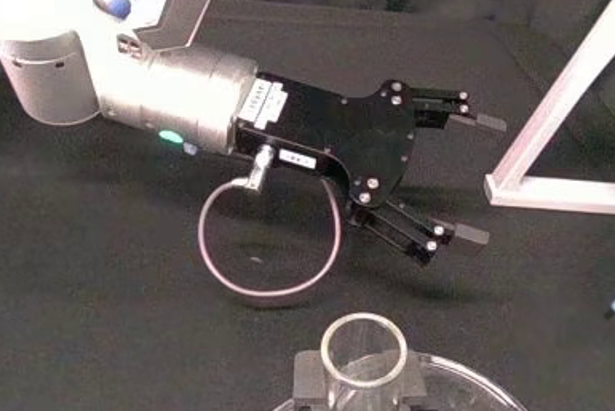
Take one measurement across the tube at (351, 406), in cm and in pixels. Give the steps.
Real span ~ 1.6 cm
Edge pixels: (326, 406), (398, 406)
Apparent span = 398 - 326 = 72 px
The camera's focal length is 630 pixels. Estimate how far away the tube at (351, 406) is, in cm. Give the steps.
Depth = focal length * real span / apparent span = 630 * 1.6 / 72 = 14.0 cm
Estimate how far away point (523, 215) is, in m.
0.496
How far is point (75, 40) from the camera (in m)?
0.335
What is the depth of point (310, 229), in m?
0.453
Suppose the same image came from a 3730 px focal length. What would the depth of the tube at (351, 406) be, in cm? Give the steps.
Depth = focal length * real span / apparent span = 3730 * 1.6 / 72 = 82.9 cm
